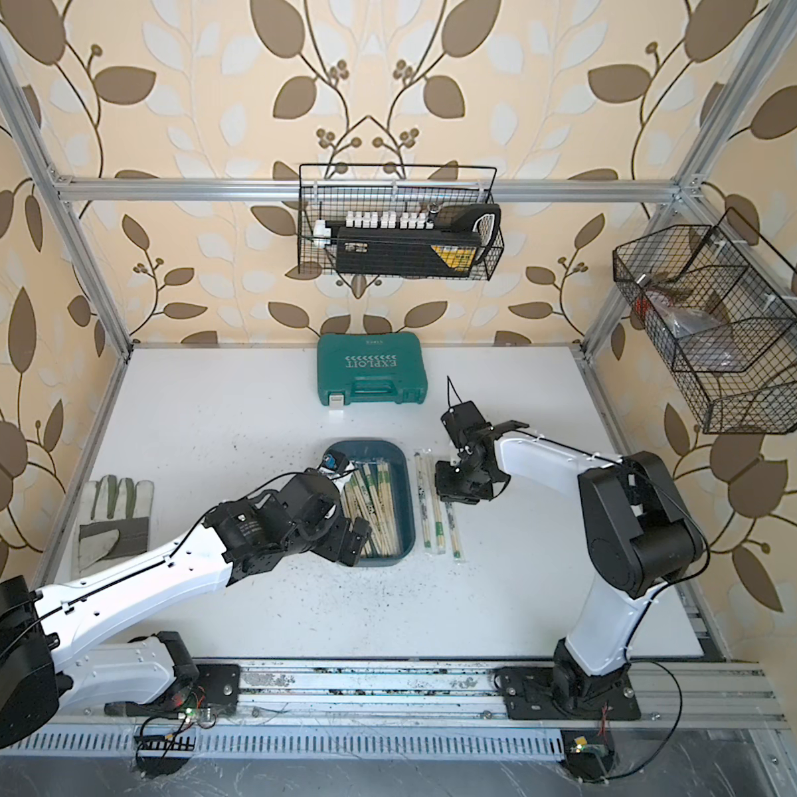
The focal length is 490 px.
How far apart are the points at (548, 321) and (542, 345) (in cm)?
7.0
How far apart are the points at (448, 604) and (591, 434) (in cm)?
52.4
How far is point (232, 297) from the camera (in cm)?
115.0
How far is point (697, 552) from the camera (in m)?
0.51
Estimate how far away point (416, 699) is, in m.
0.75
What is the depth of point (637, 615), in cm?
55.5
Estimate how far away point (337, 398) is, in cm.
107.9
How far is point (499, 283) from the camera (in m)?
1.12
